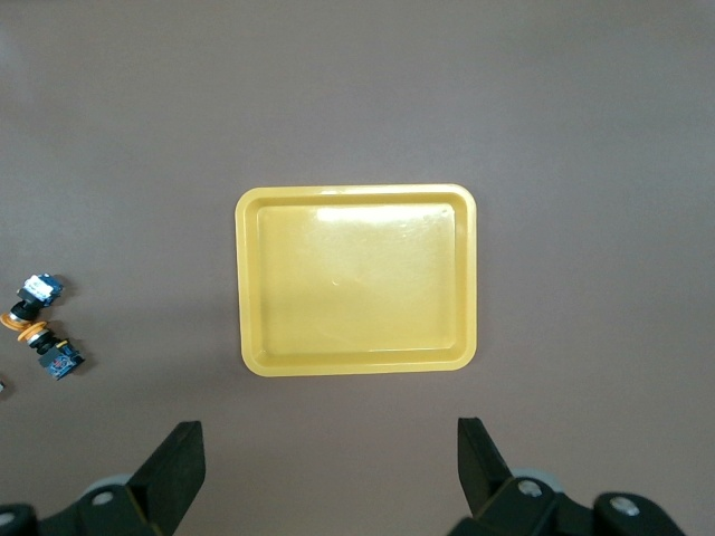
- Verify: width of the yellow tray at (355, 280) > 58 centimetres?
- No.
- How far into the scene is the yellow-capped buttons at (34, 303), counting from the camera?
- 0.588 metres.
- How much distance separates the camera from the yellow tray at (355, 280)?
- 0.627 metres.
